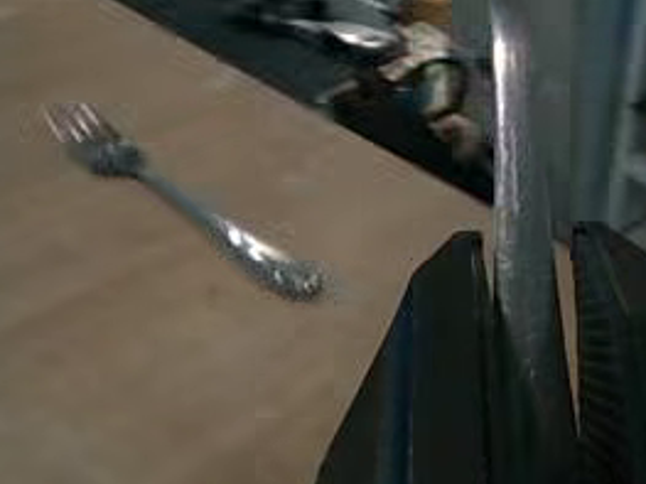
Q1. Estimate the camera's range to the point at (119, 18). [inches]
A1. 23.5 in.

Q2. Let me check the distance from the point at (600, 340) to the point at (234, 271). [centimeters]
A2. My estimate is 28.7 cm.

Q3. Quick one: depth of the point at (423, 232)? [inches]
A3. Depth: 14.5 in.

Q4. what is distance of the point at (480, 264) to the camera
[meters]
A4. Looks like 0.094 m.

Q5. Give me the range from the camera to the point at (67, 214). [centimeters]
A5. I'd say 40.6 cm.

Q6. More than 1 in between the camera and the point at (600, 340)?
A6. Yes.

